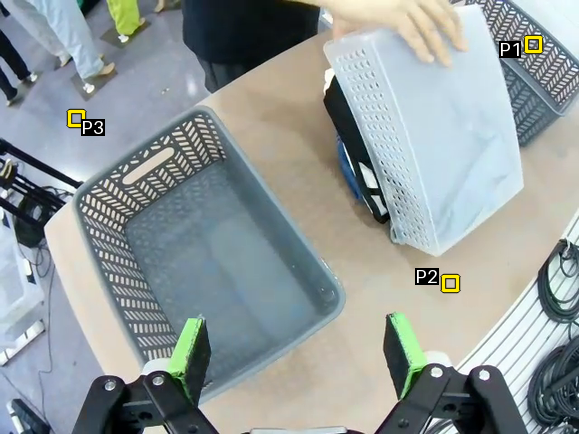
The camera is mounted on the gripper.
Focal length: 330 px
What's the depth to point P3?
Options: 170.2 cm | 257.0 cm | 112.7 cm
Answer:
170.2 cm
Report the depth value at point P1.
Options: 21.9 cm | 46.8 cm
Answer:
46.8 cm
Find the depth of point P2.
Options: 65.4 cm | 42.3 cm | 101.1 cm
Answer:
42.3 cm
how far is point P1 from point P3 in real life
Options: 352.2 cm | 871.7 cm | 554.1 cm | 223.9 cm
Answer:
223.9 cm
